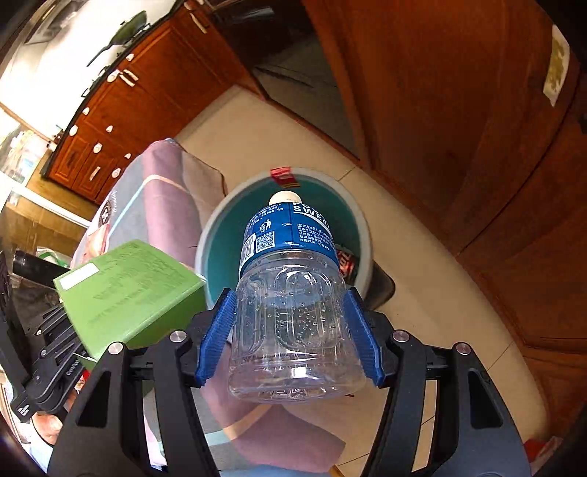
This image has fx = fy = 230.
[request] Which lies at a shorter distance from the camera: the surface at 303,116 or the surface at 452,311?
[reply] surface at 452,311
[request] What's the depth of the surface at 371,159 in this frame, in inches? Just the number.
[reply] 20.9
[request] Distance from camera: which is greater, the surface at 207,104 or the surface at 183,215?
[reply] surface at 207,104
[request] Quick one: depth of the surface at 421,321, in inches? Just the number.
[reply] 20.1
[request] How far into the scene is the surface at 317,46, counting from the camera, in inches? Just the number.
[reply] 11.9
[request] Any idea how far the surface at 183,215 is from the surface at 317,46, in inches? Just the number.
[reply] 15.5
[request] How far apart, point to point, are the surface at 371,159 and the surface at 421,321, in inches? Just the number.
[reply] 18.1
